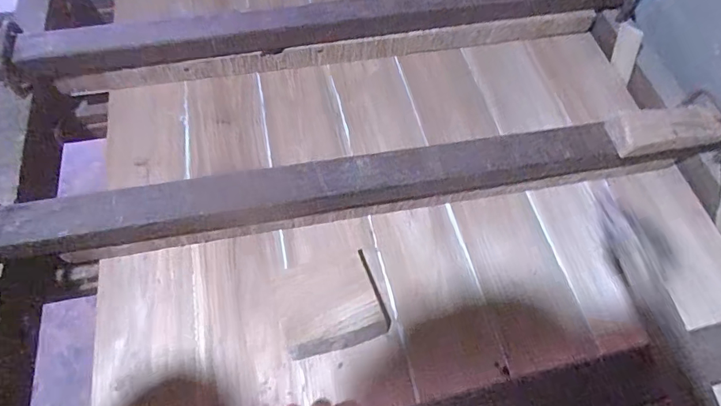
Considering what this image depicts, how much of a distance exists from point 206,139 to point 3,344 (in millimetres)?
450

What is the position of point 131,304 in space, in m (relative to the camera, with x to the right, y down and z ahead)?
(-0.310, 0.137, 0.629)

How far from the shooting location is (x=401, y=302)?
0.67m

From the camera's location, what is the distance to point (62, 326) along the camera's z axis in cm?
131.2

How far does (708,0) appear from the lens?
795 millimetres

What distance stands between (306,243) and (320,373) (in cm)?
18.8

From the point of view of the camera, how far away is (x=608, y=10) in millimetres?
875

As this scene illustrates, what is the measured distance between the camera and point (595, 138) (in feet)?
2.16

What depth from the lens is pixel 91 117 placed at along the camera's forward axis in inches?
33.66

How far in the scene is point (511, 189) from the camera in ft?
2.39

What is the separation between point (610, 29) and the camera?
2.953ft

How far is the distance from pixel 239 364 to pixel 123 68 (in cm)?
52.2

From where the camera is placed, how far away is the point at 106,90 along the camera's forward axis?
0.80 metres

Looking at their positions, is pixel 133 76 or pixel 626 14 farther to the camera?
pixel 626 14

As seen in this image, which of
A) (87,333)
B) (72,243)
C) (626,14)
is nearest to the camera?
(72,243)

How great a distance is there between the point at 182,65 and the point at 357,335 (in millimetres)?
558

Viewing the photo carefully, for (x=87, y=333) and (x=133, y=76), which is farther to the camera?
(x=87, y=333)

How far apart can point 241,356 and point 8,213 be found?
0.34 meters

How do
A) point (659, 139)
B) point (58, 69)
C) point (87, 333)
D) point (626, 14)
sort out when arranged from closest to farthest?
point (659, 139) < point (58, 69) < point (626, 14) < point (87, 333)

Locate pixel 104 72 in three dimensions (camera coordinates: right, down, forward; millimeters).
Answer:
(-427, -218, 759)

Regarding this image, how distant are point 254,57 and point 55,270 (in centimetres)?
46.7

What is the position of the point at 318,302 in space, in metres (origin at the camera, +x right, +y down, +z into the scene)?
(-0.057, 0.133, 0.627)

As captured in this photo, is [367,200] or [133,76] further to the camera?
[133,76]
